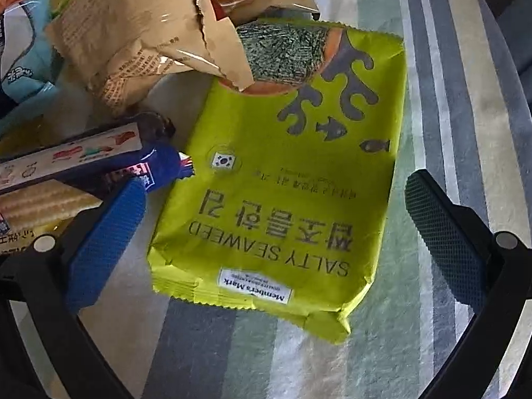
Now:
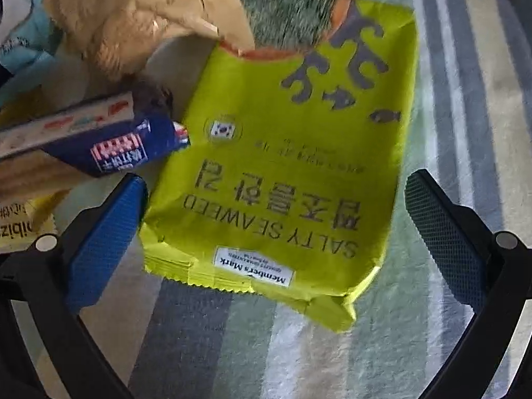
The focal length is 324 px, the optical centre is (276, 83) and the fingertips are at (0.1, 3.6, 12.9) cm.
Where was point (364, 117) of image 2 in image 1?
[355, 146]
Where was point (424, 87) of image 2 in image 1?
[413, 113]
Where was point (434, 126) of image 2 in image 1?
[424, 150]
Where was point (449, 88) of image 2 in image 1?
[438, 112]
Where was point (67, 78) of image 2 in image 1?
[70, 107]
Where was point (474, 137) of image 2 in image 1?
[462, 158]
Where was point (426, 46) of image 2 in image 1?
[415, 71]
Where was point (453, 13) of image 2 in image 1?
[441, 37]
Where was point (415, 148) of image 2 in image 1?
[404, 172]
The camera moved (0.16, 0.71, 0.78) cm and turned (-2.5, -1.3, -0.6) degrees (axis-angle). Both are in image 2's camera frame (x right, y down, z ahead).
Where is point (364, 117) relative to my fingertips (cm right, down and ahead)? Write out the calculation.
In image 1: (355, 146)
Lens distortion: too large to triangulate
Depth ≈ 10.6 cm
Right of the camera = (x - centre x) × depth / focal length = (364 - 276) × 10.6 / 324 = 2.9 cm
Down from the camera = (y - centre y) × depth / focal length = (117 - 83) × 10.6 / 324 = 1.1 cm
From the fingertips = (right, down, depth) - fingertips = (2.9, 1.1, 10.6) - (0.1, 3.6, 12.9) = (2.8, -2.5, -2.3) cm
Would closing now pinch that exact spot? no
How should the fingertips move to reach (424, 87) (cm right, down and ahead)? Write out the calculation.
In image 1: (413, 113)
Lens distortion: too large to triangulate
Depth ≈ 15.7 cm
Right of the camera ≈ 7.8 cm
Down from the camera ≈ 0.2 cm
From the fingertips = (right, down, depth) - fingertips = (7.8, 0.2, 15.7) - (0.1, 3.6, 12.9) = (7.7, -3.4, 2.8) cm
Would closing now pinch that exact spot? no
